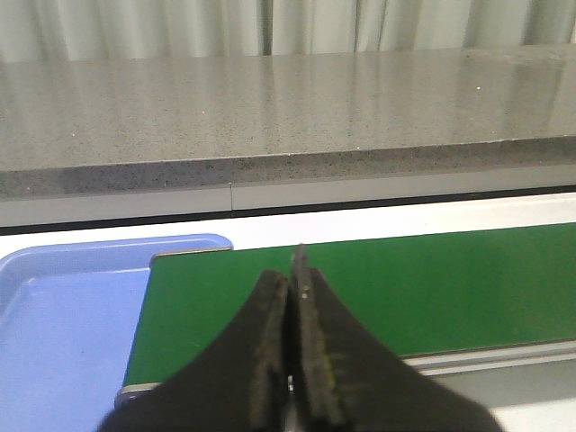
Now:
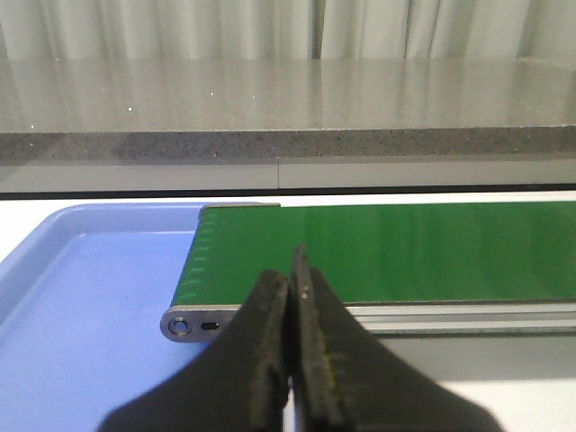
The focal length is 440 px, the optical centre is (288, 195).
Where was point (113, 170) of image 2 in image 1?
[60, 203]
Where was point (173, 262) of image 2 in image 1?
[128, 306]
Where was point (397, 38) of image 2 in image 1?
[347, 32]
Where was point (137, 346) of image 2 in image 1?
[95, 410]
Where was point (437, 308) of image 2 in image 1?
hidden
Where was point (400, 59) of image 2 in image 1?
[350, 54]
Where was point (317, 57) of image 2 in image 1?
[268, 52]
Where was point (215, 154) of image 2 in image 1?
[166, 182]
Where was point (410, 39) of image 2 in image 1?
[360, 32]
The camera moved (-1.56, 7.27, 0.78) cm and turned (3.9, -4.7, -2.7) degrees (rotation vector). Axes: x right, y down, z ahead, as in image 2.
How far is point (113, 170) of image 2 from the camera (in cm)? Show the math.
Match in image 1: (60, 203)
Lens distortion: small
Corrected for the turn = (60, 203) rotated by (-3.9, 4.7, 2.7) degrees = (103, 223)
Disparity in y = 223 − 170 = 53 px
Pixels from centre = 223 − 195 = 28 px
Depth = (focal length × move down − pixels from centre × move ahead) ÷ disparity = (440 × 7.27 − 28 × 0.78) ÷ 53 = (3198.8 − 21.84) ÷ 53 = 3176.96 ÷ 53 = 59.9 cm
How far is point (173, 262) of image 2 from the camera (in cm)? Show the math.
Match in image 1: (128, 306)
Lens distortion: small
Corrected for the turn = (128, 306) rotated by (-3.9, 4.7, 2.7) degrees = (160, 328)
Disparity in y = 328 − 262 = 66 px
Pixels from centre = 328 − 195 = 133 px
Depth = (focal length × move down − pixels from centre × move ahead) ÷ disparity = (440 × 7.27 − 133 × 0.78) ÷ 66 = (3198.8 − 103.74) ÷ 66 = 3095.06 ÷ 66 = 46.9 cm
